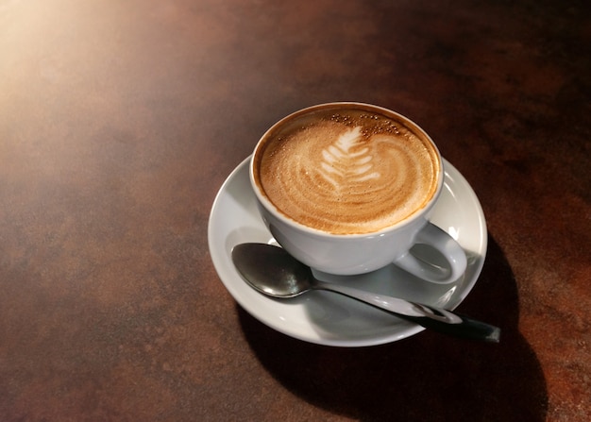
Question: Estimate the distance that separates the metal teaspoon at (300, 279) and the white ceramic cup at (366, 243). [millimeters] Roughly is fine. Answer in JSON.
Answer: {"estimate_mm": 51}

Question: Find the distance between the white saucer at (334, 307) and the cup rim at (345, 235). [millimeters] Roughly is fine. Answer in JSON.
Answer: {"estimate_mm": 48}

Question: Figure out the length of the metal teaspoon at (300, 279). [millimeters] Roughly is fine. Answer in JSON.
Answer: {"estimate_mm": 146}

